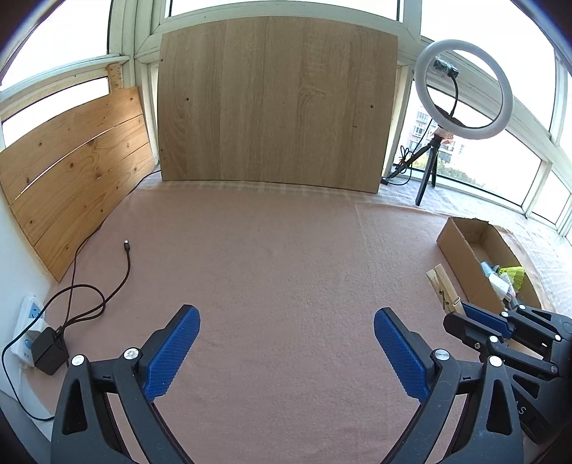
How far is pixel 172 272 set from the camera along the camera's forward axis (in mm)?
297

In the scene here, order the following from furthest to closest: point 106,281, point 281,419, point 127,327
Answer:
point 106,281 → point 127,327 → point 281,419

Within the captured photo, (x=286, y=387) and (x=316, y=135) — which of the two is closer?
(x=286, y=387)

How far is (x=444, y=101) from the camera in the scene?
36.7cm

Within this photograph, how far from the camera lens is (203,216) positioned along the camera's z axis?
15.57 inches

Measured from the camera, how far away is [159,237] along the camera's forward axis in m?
0.348

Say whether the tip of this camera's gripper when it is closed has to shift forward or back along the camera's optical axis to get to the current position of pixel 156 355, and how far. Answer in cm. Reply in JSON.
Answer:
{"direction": "back", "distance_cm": 6.7}

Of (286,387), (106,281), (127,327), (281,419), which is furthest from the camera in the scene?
(106,281)

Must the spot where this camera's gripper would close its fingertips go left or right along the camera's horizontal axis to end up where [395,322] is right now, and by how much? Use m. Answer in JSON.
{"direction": "right", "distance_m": 0.052}

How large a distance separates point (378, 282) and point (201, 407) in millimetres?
288

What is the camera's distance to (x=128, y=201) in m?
0.429

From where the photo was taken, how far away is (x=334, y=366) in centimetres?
21.6

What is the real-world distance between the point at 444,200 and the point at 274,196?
50.7cm

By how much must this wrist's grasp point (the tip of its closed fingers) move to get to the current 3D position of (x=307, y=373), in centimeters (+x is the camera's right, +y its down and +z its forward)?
(2.2, 10.9, 7.9)

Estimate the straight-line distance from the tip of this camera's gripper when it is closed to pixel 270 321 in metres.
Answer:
0.141

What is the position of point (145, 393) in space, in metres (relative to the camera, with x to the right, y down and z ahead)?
(-0.047, 0.050, 0.049)

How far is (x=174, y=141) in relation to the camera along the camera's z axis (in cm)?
44.6

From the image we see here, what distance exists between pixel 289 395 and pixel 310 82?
0.531 m

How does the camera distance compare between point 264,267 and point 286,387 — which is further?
point 264,267

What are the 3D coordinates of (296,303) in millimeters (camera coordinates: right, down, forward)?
(13, 79, 276)

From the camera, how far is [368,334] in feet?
0.804

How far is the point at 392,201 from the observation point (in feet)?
1.577

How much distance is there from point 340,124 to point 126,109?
1.780 ft

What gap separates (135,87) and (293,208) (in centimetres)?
56.2

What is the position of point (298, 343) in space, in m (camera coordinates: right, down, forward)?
(0.013, 0.117, 0.236)

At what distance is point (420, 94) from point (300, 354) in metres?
0.583

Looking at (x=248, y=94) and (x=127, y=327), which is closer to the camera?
(x=127, y=327)
